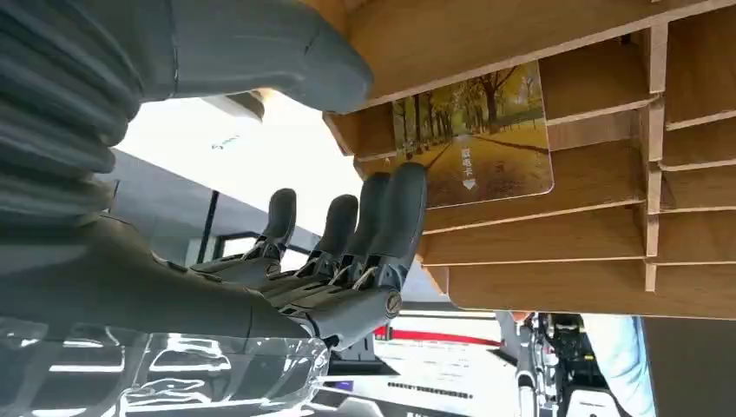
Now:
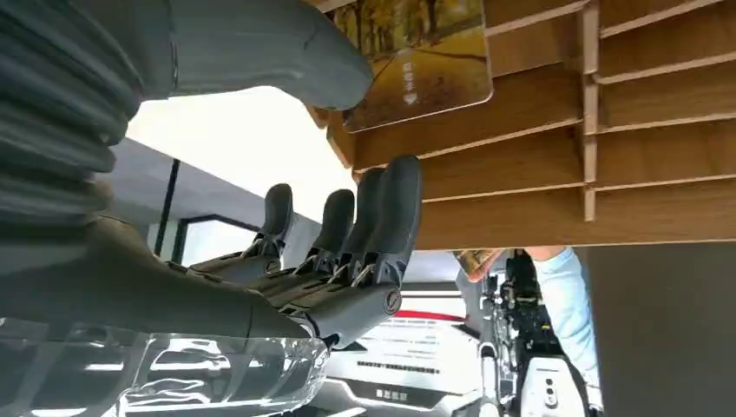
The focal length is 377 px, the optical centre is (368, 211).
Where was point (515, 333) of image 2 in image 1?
[555, 361]
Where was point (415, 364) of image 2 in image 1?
[447, 388]
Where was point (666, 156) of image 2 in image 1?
out of view
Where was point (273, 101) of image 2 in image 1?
[319, 146]
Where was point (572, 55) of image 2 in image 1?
[632, 134]
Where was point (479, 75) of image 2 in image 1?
[540, 166]
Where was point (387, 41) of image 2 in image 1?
[445, 126]
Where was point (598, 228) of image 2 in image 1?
[660, 300]
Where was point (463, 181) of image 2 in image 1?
[515, 246]
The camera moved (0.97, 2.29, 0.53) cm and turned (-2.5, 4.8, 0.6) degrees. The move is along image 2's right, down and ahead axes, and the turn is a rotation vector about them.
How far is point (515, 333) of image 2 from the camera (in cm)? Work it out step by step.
In image 1: (555, 361)
Lens distortion: small
Without the rotation = (555, 361) rotated by (2.5, -4.8, -0.6) degrees = (516, 336)
Disparity in y = 336 − 333 = 3 px, too small to triangulate
Depth ≈ 187.4 cm
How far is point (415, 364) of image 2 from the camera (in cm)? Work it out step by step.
In image 1: (447, 388)
Lens distortion: small
Without the rotation = (447, 388) rotated by (2.5, -4.8, -0.6) degrees = (415, 365)
Disparity in y = 365 − 364 = 1 px, too small to triangulate
Depth ≈ 581.0 cm
